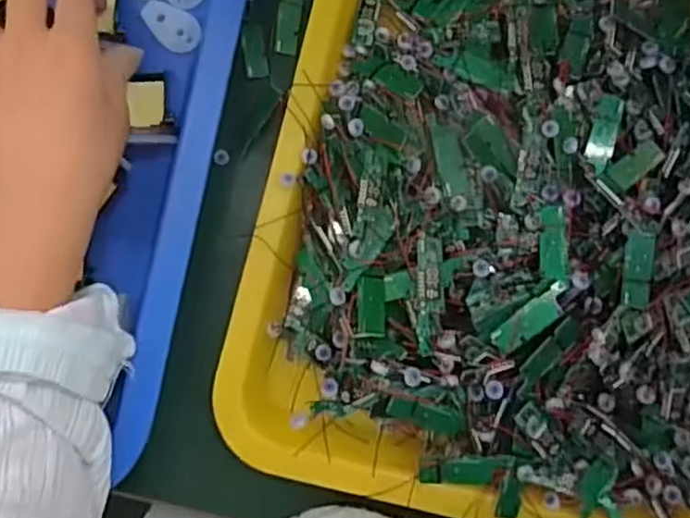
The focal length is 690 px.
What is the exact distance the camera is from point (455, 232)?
0.343 m

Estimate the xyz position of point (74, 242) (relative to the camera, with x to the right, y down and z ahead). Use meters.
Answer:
(-0.115, -0.009, 0.302)

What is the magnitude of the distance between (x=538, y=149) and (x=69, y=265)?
0.728 ft

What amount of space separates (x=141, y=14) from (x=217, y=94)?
7.7 cm

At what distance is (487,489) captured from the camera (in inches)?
13.67

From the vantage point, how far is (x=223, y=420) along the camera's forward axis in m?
0.349

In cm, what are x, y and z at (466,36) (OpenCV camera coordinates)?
(6.4, -11.8, 34.8)

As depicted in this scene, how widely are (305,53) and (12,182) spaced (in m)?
0.150

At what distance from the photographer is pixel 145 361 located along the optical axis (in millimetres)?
342

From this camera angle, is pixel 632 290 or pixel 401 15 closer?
pixel 632 290

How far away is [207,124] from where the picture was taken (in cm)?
34.1

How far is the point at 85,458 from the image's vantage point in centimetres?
32.2

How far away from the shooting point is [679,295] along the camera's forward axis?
0.330 m

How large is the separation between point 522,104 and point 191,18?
0.186m

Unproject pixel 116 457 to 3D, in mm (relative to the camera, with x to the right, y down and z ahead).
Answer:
(-106, 88, 345)

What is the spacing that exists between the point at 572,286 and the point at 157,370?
0.651 feet

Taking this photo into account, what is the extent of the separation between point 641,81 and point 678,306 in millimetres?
113

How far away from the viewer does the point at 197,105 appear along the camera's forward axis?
13.43 inches

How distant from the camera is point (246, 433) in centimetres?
35.0
